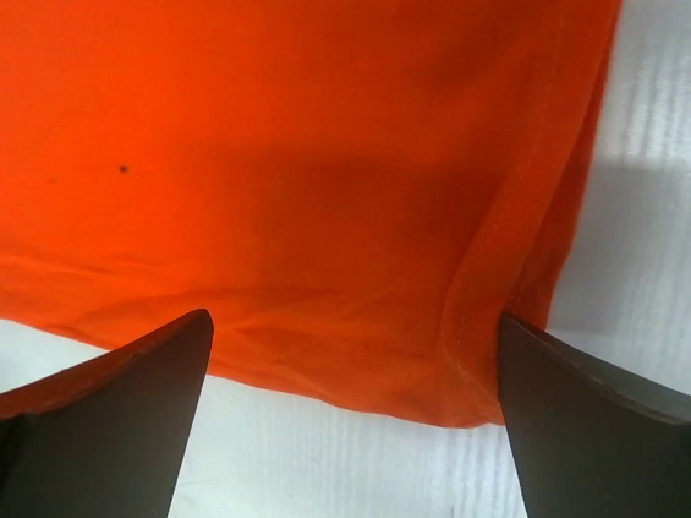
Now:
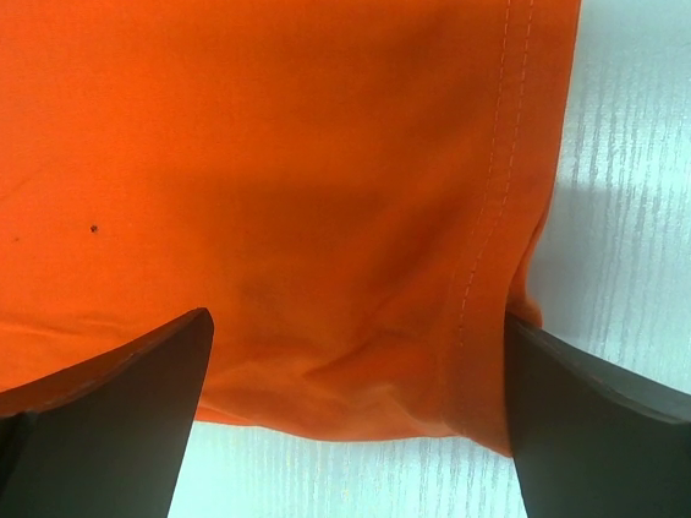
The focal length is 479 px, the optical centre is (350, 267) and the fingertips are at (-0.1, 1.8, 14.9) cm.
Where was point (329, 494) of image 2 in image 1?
[357, 437]
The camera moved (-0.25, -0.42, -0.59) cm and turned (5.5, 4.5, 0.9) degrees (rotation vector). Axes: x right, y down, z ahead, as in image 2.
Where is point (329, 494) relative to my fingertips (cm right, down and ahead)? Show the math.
Same point in image 1: (357, 437)
Lens distortion: small
With the camera's turn undone = (357, 437) rotated by (-5.5, -4.5, -0.9) degrees = (322, 491)
Shift in x = 322 - 329 = -7 px, too small to triangulate
Depth by eye: about 19.0 cm
Right of the camera = (x - centre x) * depth / focal length = (329 - 350) * 19.0 / 479 = -0.8 cm
Down from the camera = (y - centre y) * depth / focal length = (494 - 267) * 19.0 / 479 = 9.0 cm
Offset = (right, down, depth) - fingertips = (-0.8, 9.0, 19.0) - (-0.1, 1.8, 14.9) = (-0.7, 7.2, 4.1) cm
Would the fingertips close on that exact spot? no
